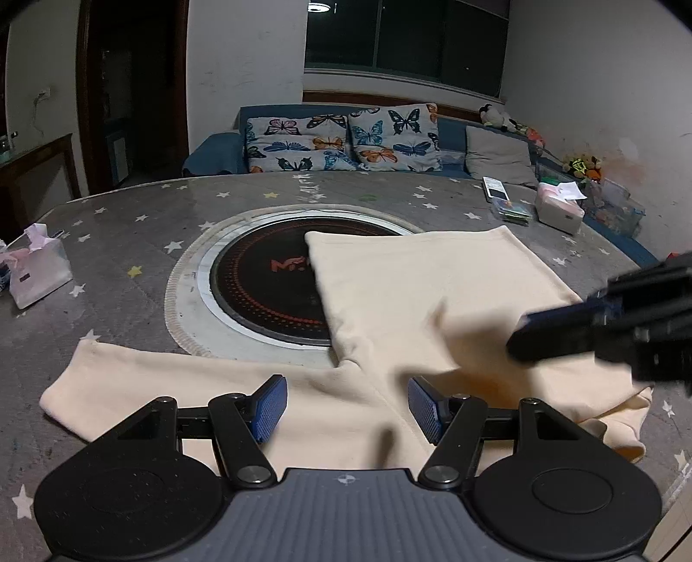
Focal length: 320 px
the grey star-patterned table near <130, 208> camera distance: 0.43 m
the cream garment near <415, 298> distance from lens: 0.28 m
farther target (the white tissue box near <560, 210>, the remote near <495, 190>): the remote
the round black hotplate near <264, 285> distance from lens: 0.30 m
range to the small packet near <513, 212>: 0.47 m
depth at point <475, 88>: 2.49 m
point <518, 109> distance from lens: 2.36 m
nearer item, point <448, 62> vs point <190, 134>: point <190, 134>
